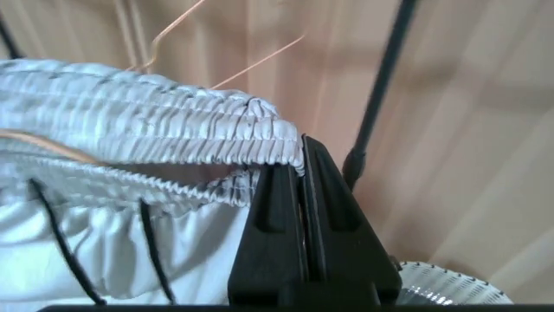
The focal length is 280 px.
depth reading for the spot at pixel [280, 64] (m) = 0.576
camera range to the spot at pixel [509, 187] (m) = 0.591
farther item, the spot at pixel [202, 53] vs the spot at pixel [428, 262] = spot at pixel [428, 262]
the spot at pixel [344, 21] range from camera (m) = 0.485
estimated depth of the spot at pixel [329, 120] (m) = 0.623
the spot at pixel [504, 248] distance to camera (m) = 0.706
